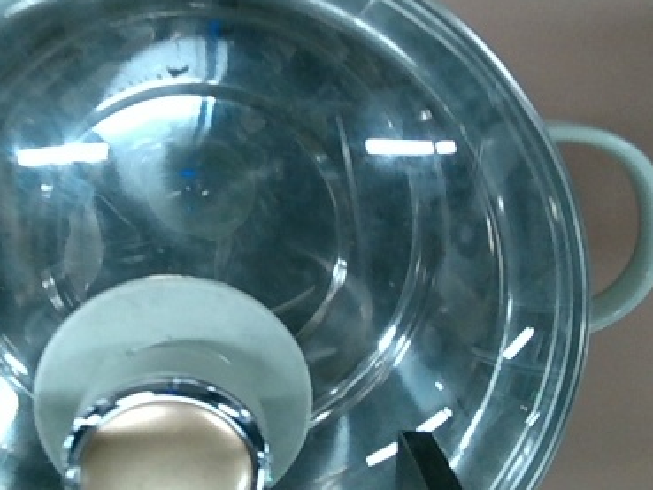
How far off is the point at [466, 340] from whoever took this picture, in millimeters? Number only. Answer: 213
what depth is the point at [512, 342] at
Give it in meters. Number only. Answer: 0.208
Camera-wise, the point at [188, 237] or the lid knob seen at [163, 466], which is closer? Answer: lid knob seen at [163, 466]
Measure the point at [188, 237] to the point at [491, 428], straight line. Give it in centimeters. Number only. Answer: 10.6
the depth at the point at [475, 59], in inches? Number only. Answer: 7.0
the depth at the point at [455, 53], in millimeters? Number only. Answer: 179
